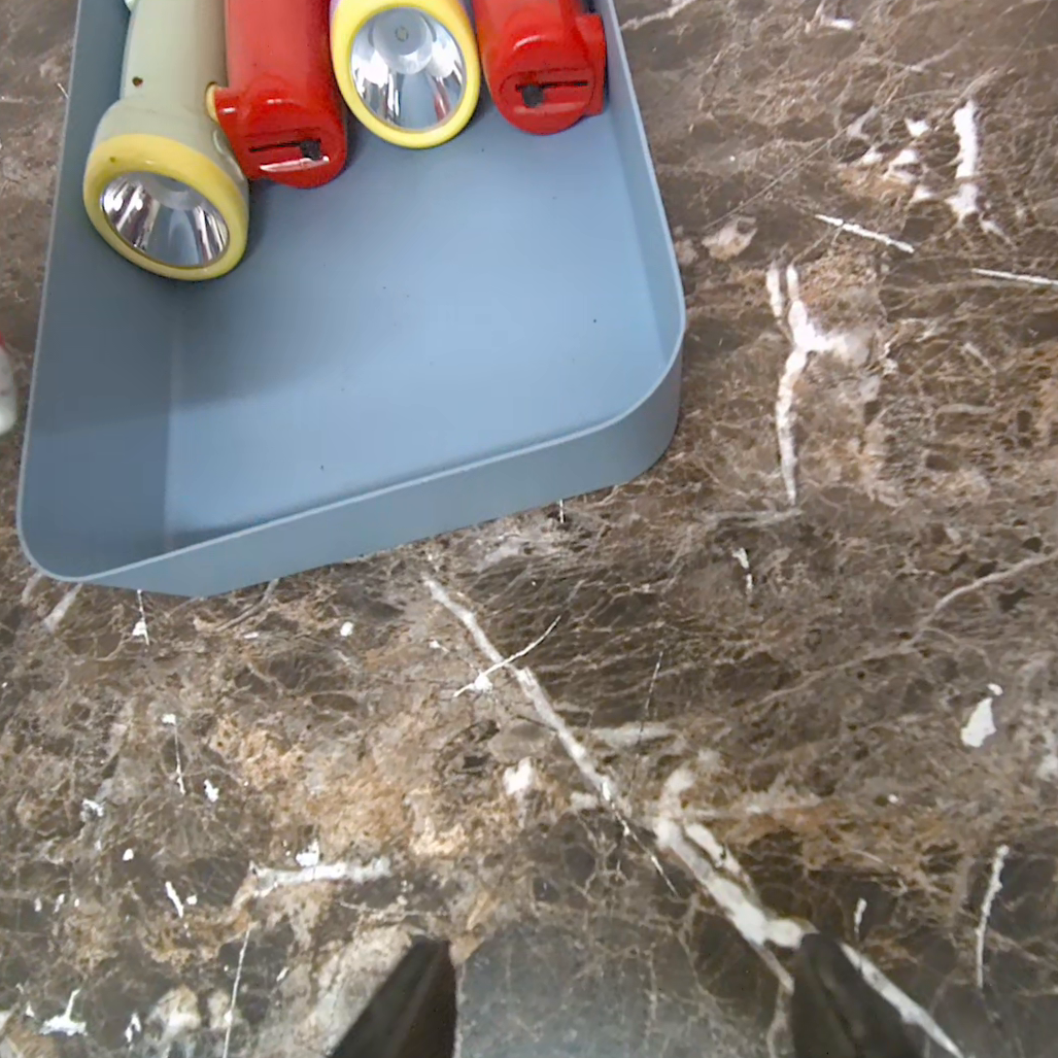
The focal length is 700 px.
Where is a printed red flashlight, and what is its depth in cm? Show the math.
Location: (544, 52)
Opposite edges: (481, 56), (603, 34)
Apparent size = √((603 - 481)² + (56 - 34)²) = 124 px
Physical size ≈ 3.8 cm
Distance = focal length · physical size / apparent size = 700 · 3.8 / 124 = 21.5 cm
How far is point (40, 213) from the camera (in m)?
0.29
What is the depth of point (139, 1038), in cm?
18.5
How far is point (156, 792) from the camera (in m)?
0.20
